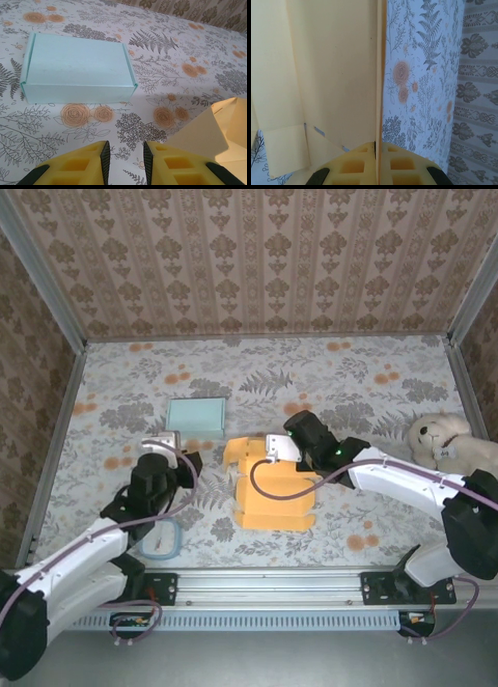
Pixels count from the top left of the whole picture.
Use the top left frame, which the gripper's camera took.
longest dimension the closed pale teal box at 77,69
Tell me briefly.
Estimated 15.3 centimetres.

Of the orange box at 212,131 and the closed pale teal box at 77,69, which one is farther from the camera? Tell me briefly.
Probably the closed pale teal box.

